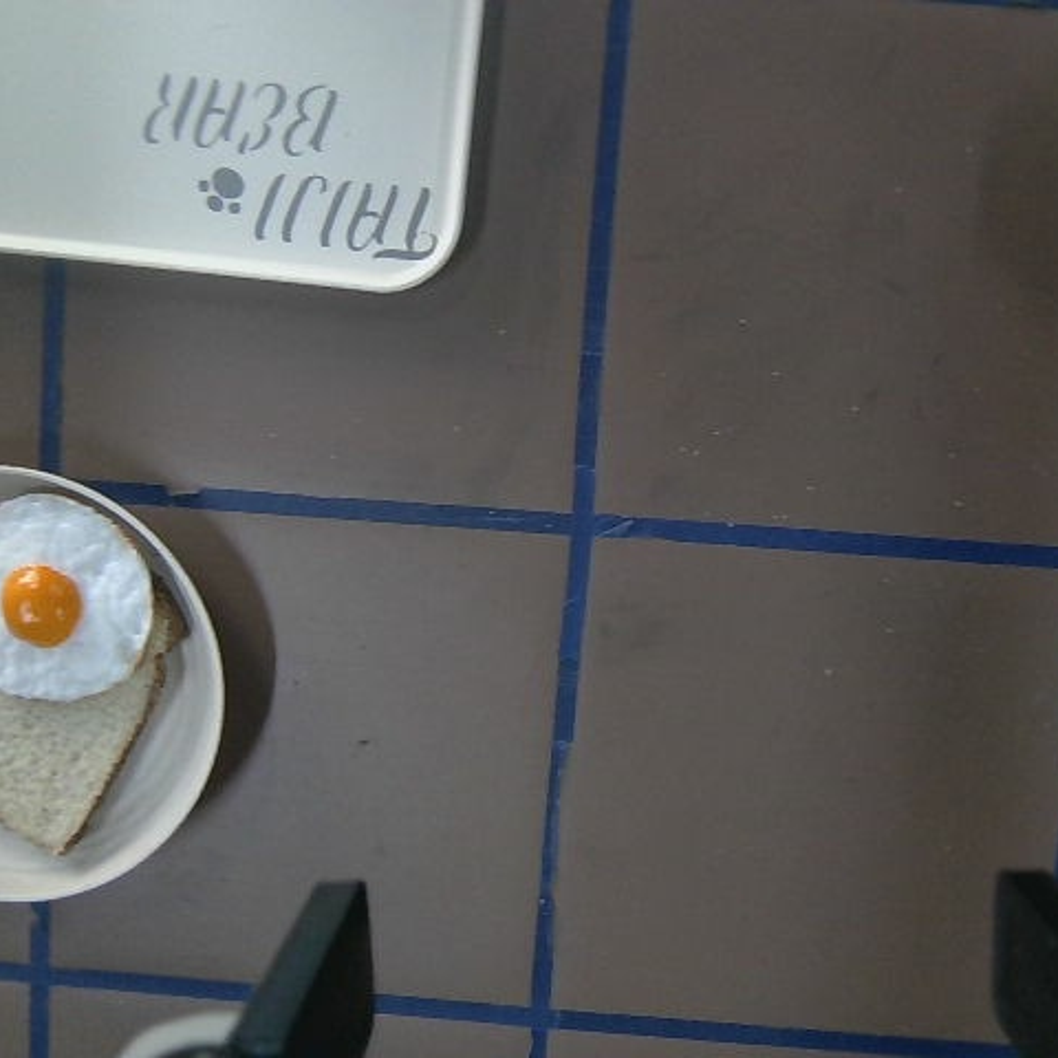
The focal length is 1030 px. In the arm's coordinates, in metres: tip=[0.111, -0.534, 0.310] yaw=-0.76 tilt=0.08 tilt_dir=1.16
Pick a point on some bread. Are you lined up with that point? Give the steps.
Bread: at (29, 761)
Where the gripper would land: (646, 628)
Error right in the picture ≈ -0.284 m
Error up in the picture ≈ -0.054 m
Picture right, in the arm's axes = (cos(yaw), sin(yaw)) = (cos(-0.76), sin(-0.76)) = (0.725, -0.689)
Picture up, in the arm's axes = (-sin(yaw), cos(yaw)) = (0.689, 0.725)
Move = error right × picture right + error up × picture up = -0.284 × (0.725, -0.689) + (-0.054) × (0.689, 0.725) = (-0.243, 0.157) m
New position = tip + move = (0.111, -0.534) + (-0.243, 0.157) = (-0.132, -0.377) m
Length of the move = √((-0.243)² + 0.157²) = 0.289 m
Lined up (within 0.02 m)? 0.289 ≥ 0.02, so no
